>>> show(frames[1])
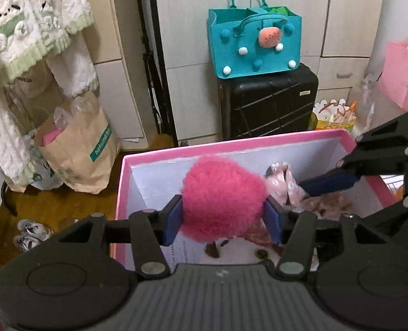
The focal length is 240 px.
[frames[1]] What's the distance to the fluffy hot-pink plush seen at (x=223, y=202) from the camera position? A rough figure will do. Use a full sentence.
The distance from the camera to the fluffy hot-pink plush seen at (x=223, y=202) is 13 cm.

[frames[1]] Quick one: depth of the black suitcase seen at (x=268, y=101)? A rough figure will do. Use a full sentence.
The black suitcase seen at (x=268, y=101) appears at a camera distance of 74 cm.

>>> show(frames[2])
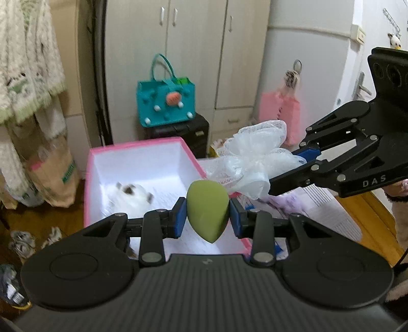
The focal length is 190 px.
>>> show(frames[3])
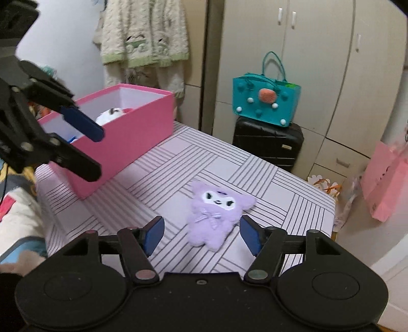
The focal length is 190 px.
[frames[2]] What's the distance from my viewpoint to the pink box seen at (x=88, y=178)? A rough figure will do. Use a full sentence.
From where the picture was taken, the pink box seen at (x=88, y=178) is about 27 cm away.

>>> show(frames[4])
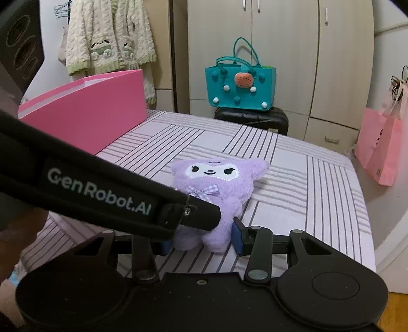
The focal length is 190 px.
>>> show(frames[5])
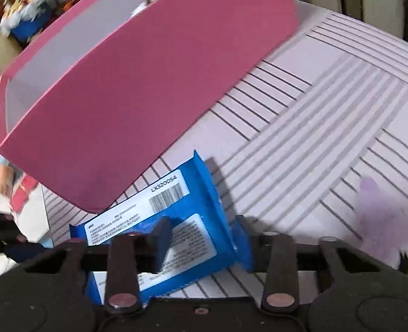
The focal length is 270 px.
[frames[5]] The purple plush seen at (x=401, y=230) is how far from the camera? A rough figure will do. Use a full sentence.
The scene depth at the purple plush seen at (x=401, y=230) is 12 cm.

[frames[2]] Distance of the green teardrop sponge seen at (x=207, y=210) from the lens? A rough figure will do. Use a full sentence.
The green teardrop sponge seen at (x=207, y=210) is at a depth of 14 cm.

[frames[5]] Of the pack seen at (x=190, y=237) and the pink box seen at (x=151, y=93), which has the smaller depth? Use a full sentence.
Of the two, the pack seen at (x=190, y=237) and the pink box seen at (x=151, y=93), the one nearest the camera is the pack.

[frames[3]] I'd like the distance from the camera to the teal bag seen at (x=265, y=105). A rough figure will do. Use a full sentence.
Relative to the camera, the teal bag seen at (x=265, y=105) sits at a depth of 79 cm.

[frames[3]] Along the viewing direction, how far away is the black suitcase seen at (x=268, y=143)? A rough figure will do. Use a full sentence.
The z-distance from the camera to the black suitcase seen at (x=268, y=143) is 86 cm.

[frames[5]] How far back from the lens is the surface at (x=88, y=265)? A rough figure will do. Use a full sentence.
The surface at (x=88, y=265) is at a depth of 9 cm.

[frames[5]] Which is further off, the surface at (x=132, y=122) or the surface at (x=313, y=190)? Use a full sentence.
Depth comparison of the surface at (x=132, y=122) and the surface at (x=313, y=190): the farther is the surface at (x=132, y=122).

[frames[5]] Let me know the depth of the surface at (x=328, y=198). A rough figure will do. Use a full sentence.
The surface at (x=328, y=198) appears at a camera distance of 15 cm.

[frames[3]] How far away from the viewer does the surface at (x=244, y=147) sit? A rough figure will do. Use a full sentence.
The surface at (x=244, y=147) appears at a camera distance of 93 cm.

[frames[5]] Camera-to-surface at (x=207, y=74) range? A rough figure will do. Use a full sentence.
From where the picture was taken, the surface at (x=207, y=74) is about 21 cm away.

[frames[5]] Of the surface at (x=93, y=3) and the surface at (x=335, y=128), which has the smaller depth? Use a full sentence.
Looking at the surface at (x=93, y=3) and the surface at (x=335, y=128), the camera sits closer to the surface at (x=335, y=128).

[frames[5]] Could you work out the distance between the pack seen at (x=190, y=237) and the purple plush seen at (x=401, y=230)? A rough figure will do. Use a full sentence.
In the real scene, the pack seen at (x=190, y=237) and the purple plush seen at (x=401, y=230) are separated by 13 cm, point to point.

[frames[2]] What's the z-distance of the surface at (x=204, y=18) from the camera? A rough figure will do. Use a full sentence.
Relative to the camera, the surface at (x=204, y=18) sits at a depth of 85 cm.

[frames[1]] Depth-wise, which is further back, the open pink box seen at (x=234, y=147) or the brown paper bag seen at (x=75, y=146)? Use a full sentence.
In terms of distance to the camera, between the open pink box seen at (x=234, y=147) and the brown paper bag seen at (x=75, y=146) the larger belongs to the brown paper bag.

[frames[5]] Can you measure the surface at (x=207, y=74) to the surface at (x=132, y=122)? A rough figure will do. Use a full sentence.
The direct distance between the surface at (x=207, y=74) and the surface at (x=132, y=122) works out to 7 cm.

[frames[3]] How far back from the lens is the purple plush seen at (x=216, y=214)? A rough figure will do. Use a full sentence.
The purple plush seen at (x=216, y=214) has a depth from the camera of 25 cm.

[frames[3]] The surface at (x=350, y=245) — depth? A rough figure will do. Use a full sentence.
The camera is separated from the surface at (x=350, y=245) by 72 cm.

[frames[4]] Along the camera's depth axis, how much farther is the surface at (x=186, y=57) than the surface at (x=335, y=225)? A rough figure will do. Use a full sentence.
The depth of the surface at (x=186, y=57) exceeds that of the surface at (x=335, y=225) by 87 cm.

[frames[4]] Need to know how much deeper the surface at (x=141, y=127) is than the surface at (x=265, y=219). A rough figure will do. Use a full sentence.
Along the optical axis, the surface at (x=141, y=127) is offset behind the surface at (x=265, y=219) by 18 cm.

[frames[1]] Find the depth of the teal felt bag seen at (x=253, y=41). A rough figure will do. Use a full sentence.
Measured from the camera, the teal felt bag seen at (x=253, y=41) is 61 cm away.

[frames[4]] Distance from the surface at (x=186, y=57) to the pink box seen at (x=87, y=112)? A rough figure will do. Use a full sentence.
The direct distance between the pink box seen at (x=87, y=112) and the surface at (x=186, y=57) works out to 104 cm.

